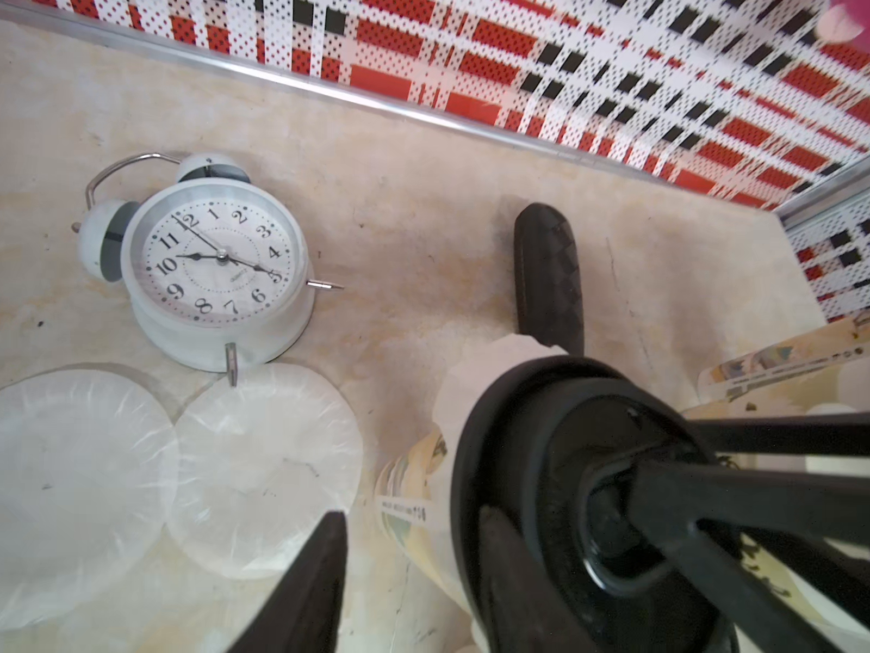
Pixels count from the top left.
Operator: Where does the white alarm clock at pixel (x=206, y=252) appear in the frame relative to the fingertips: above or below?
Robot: Above.
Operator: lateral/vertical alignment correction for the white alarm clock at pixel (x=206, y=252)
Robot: 12.7 cm to the left and 2.0 cm up.
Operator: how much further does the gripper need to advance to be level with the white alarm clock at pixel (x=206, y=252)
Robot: 16.2 cm.
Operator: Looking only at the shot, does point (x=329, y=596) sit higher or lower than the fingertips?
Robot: Lower.
